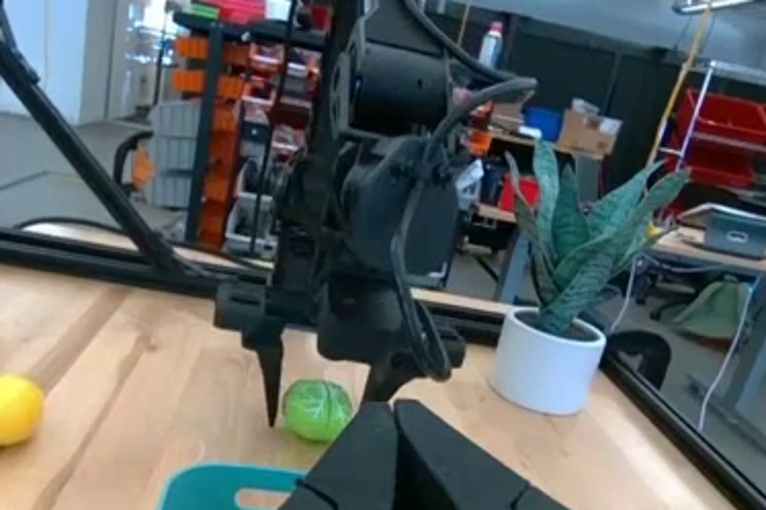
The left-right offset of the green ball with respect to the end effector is 1.5 cm left.
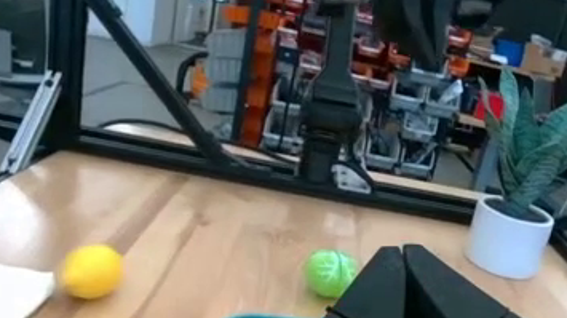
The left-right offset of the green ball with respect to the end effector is 2.6 cm left.
